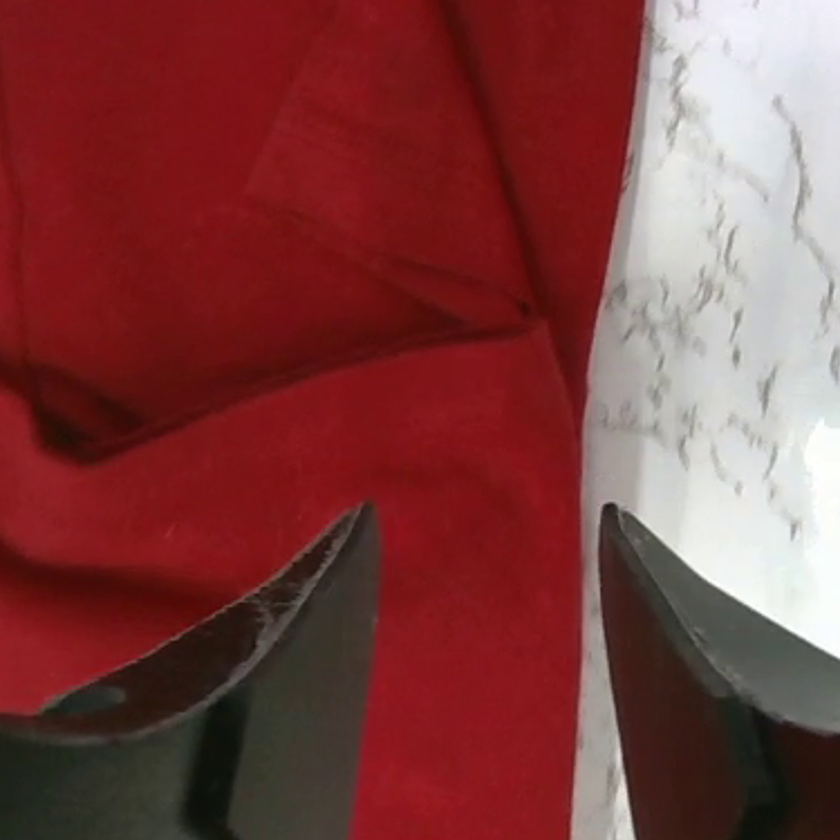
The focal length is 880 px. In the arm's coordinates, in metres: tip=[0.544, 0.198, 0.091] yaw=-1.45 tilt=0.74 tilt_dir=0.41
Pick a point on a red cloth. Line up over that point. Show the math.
Red cloth: at (200, 182)
Where the gripper would land: (549, 461)
Error right in the image ~ -0.088 m
Error up in the image ~ 0.065 m
Image right, in the arm's axes = (cos(yaw), sin(yaw)) = (cos(-1.45), sin(-1.45)) = (0.121, -0.993)
Image up, in the arm's axes = (-sin(yaw), cos(yaw)) = (0.993, 0.121)
Move = error right * image right + error up * image up = -0.088 * (0.121, -0.993) + 0.065 * (0.993, 0.121) = (0.054, 0.095) m
Goal = tip + move = (0.544, 0.198) + (0.054, 0.095) = (0.598, 0.293) m
Distance to move = sqrt(0.054**2 + 0.095**2) = 0.109 m
Lined up before the move (within 0.02 m)? 0.109 >= 0.02, so no
